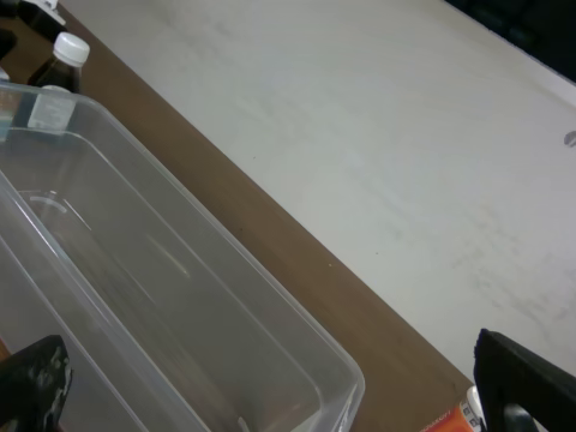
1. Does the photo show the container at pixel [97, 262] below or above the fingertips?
above
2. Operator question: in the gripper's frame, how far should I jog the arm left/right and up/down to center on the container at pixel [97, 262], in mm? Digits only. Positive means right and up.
[-139, -104]
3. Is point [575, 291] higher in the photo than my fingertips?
yes
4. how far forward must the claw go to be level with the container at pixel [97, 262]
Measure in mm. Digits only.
213
